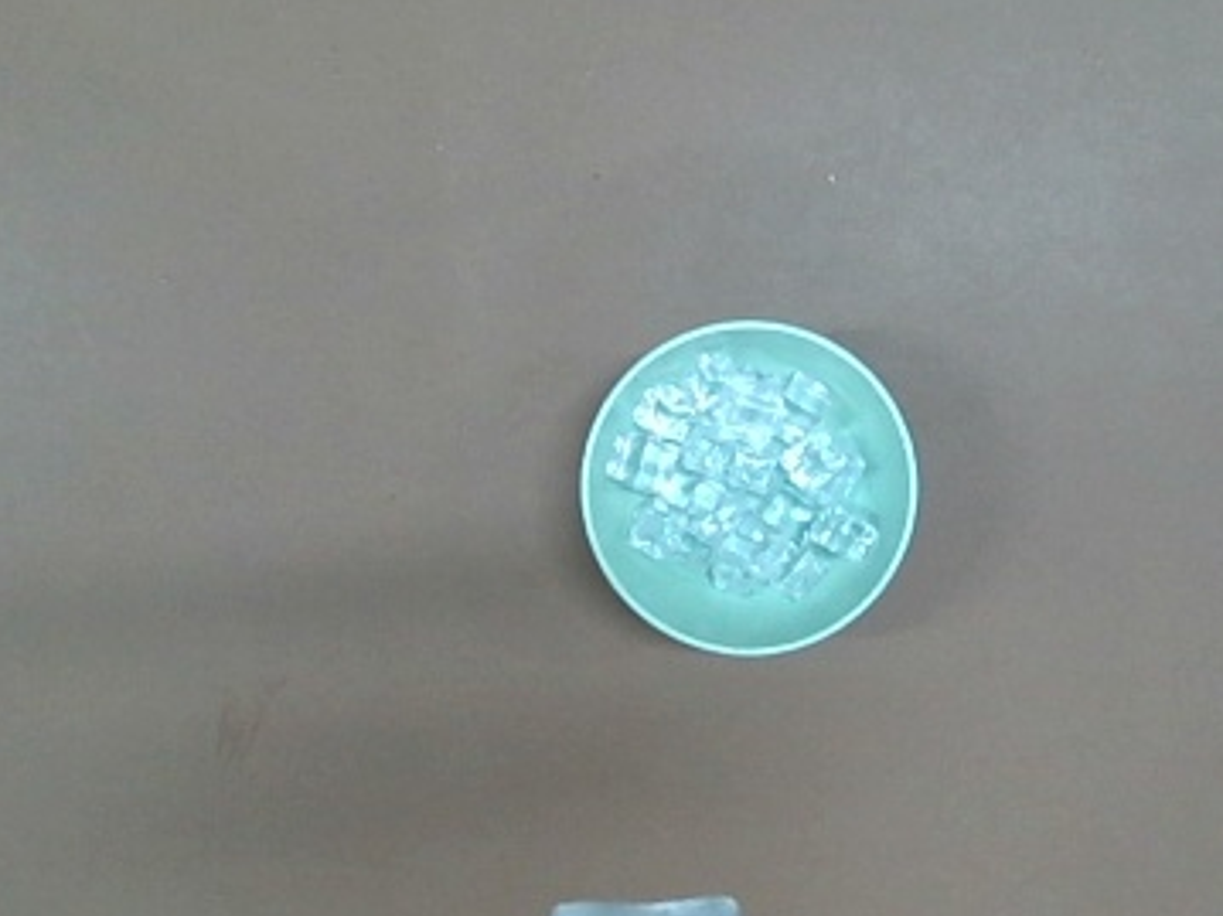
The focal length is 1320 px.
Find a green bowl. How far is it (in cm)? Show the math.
Pixel: (717, 621)
Opposite edges: (631, 370), (867, 606)
Apparent size = √((867 - 631)² + (606 - 370)²) = 334 px
True size ≈ 13.5 cm
Distance from the camera = focal length × true size / apparent size = 1320 × 13.5 / 334 = 53.4 cm
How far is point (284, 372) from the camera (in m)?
0.578
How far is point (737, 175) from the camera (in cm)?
56.2
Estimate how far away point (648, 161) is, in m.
0.562
